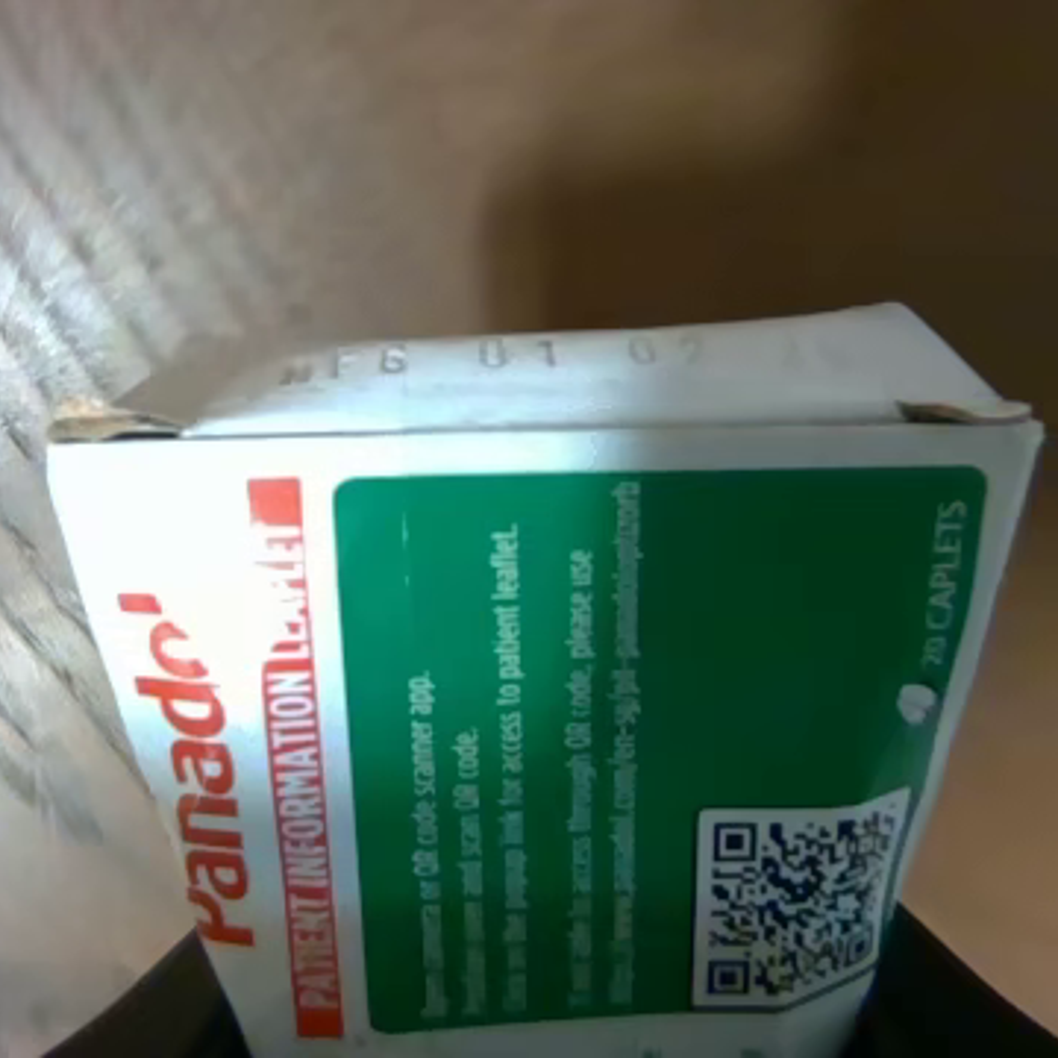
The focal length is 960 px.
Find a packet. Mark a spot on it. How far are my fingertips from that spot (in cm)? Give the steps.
Where the fingertips would meet: at (521, 868), depth ~ 9.5 cm
Packet: at (542, 589), depth ~ 5.1 cm
Ahead = object depth - fingertip depth = 5.1 - 9.5 = -4.4 cm
Right of the fingertips ~ 0.2 cm
Down from the fingertips ~ -3.1 cm
Total distance = sqrt(ahead**2 + right**2 + down**2) = sqrt((-4.4)**2 + 0.2**2 + (-3.1)**2) = 5.4 cm
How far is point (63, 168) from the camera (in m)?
0.11
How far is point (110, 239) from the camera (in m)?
0.11
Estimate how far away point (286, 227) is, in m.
0.11
